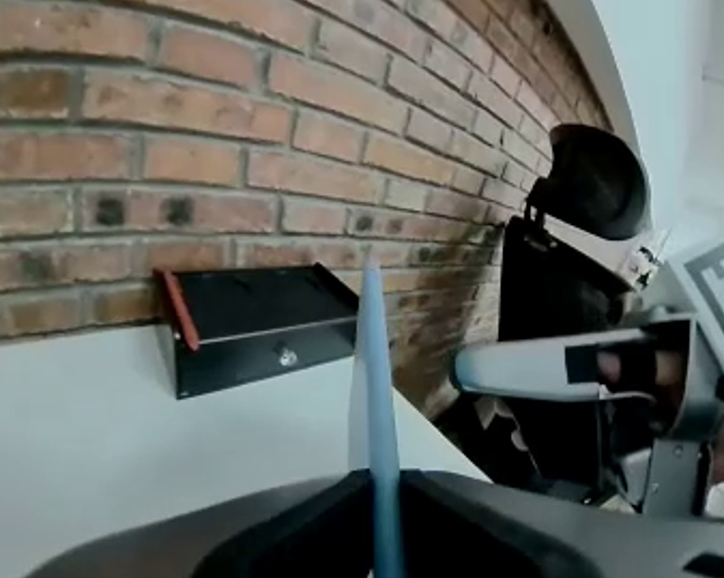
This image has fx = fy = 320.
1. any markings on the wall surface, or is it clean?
Dark, sooty-looking spots on some of it
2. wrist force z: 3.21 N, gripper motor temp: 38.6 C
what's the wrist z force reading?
3.21 N
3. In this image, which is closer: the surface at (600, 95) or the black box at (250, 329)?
black box at (250, 329)
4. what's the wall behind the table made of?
Brick with mortar joints
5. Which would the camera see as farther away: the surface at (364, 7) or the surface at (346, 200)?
surface at (346, 200)
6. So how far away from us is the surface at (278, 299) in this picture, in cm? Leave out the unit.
40.0
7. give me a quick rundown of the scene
A black box with a round knob on its front sits on a white surface against a reddish brick wall, with a red strip along the box's left edge. A blue gripper finger points in from the bottom center. On the right there are dark objects, a white cylindrical part with a blue end, and what looks like part of someone's hand.
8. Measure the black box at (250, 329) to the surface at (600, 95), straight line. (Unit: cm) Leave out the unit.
114.5
